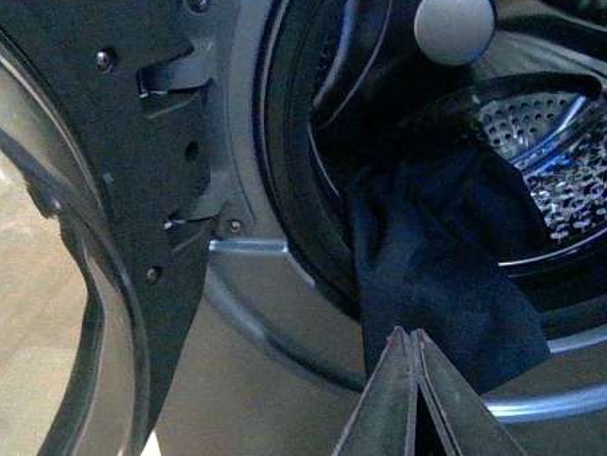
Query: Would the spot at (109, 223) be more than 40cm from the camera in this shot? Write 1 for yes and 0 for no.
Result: 0
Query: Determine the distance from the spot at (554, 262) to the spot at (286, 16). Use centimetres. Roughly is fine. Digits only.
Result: 32
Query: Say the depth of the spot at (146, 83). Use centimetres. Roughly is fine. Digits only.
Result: 28
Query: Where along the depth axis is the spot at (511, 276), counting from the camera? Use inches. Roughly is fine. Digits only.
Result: 18
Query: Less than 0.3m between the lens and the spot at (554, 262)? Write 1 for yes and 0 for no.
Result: 0
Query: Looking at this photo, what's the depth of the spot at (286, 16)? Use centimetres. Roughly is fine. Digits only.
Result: 31
